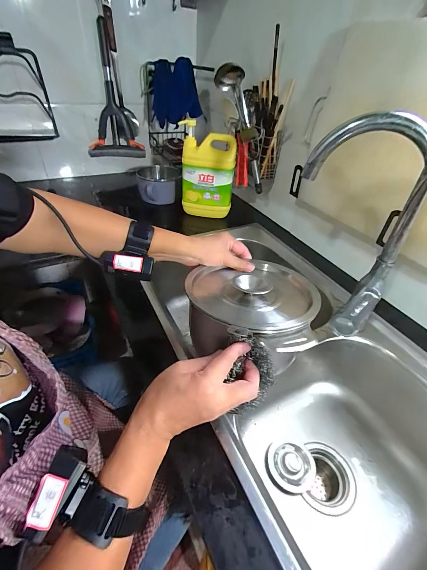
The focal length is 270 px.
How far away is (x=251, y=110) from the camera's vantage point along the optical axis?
0.772 meters

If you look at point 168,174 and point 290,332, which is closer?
point 290,332

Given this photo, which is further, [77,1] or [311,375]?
[77,1]

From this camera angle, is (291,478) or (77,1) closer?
(291,478)

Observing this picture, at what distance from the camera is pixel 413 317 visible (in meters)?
0.549

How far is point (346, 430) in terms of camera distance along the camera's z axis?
1.825 feet

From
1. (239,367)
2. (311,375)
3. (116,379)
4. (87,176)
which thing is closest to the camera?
(239,367)

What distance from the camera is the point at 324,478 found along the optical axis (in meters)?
0.527

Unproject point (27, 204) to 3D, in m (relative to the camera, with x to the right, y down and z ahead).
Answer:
(-0.227, -0.099, 0.335)

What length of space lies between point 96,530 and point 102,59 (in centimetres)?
109.7

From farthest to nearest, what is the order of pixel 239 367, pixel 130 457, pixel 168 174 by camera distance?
1. pixel 168 174
2. pixel 239 367
3. pixel 130 457

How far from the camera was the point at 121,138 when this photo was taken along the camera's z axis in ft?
3.223

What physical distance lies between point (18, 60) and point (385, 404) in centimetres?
127.1

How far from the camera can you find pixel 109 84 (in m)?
0.875

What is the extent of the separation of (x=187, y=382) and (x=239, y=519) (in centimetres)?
16.5

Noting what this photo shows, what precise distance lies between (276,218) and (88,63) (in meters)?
0.740

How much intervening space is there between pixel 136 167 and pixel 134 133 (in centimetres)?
12.0

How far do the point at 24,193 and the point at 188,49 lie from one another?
1.041 metres

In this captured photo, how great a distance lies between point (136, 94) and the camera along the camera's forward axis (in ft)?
3.123

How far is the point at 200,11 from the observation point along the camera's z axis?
103.9 cm

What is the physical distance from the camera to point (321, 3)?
2.318ft

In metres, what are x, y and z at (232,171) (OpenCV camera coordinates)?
(0.051, -0.309, 0.742)

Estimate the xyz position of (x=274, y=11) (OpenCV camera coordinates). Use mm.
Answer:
(186, -839, 840)
